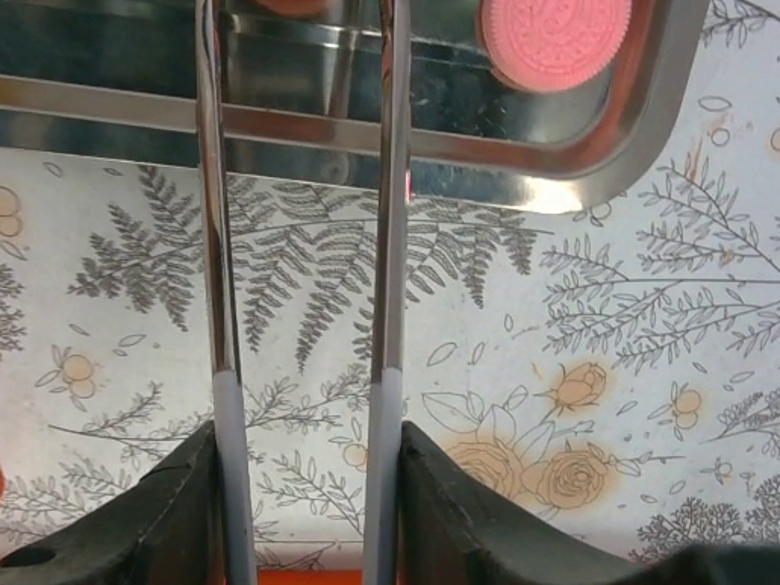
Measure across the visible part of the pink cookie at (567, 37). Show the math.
True span ≈ 4.3 cm
Edge pixels: (482, 37), (623, 37)
Span in the image = 623 - 482 = 141 px
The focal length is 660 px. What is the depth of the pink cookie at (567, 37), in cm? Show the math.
Depth = focal length · true span / span in the image = 660 · 4.3 / 141 = 20.1 cm
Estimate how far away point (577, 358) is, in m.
0.241
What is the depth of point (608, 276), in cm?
23.1
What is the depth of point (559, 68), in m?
0.200
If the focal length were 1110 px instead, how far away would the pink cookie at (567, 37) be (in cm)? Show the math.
Depth = focal length · true span / span in the image = 1110 · 4.3 / 141 = 33.9 cm
